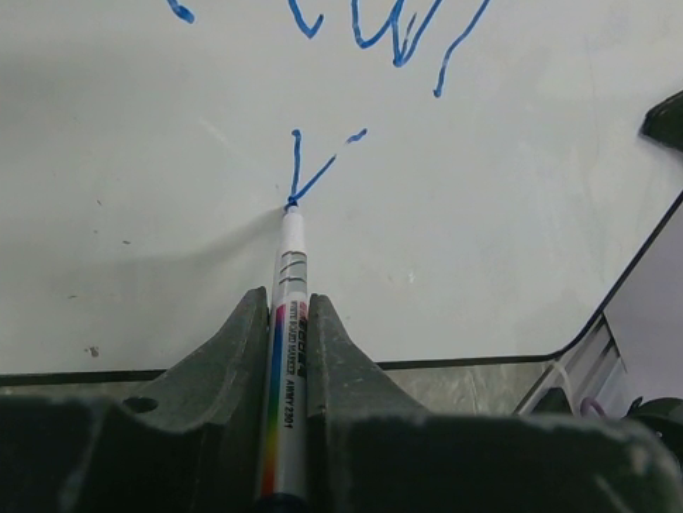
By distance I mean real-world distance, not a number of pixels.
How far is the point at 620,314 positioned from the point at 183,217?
645 millimetres

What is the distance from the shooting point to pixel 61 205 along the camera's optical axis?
17.1 cm

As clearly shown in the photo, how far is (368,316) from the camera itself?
0.871 ft

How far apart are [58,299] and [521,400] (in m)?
0.43

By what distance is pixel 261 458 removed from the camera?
93 mm

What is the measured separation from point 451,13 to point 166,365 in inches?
6.96

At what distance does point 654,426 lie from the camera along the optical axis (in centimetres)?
39.6

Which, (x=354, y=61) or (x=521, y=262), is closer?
(x=354, y=61)

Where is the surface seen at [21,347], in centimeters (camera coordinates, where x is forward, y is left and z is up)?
(19.7, 11.8, -3.4)

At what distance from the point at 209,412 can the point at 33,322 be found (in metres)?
0.15

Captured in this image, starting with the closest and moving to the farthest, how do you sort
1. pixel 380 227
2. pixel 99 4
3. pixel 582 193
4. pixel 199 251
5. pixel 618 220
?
pixel 99 4 < pixel 199 251 < pixel 380 227 < pixel 582 193 < pixel 618 220

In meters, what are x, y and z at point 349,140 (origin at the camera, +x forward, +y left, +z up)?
(0.201, -0.003, 0.043)

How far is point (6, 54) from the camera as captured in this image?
0.457 feet

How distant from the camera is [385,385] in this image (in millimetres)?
89

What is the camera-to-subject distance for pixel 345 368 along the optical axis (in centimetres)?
9.4

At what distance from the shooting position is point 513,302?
30.8 centimetres

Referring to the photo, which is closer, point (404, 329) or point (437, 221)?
point (437, 221)

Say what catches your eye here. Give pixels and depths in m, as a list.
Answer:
- thin marker [285,365]: 0.114 m
- whiteboard [79,110]: 0.156 m
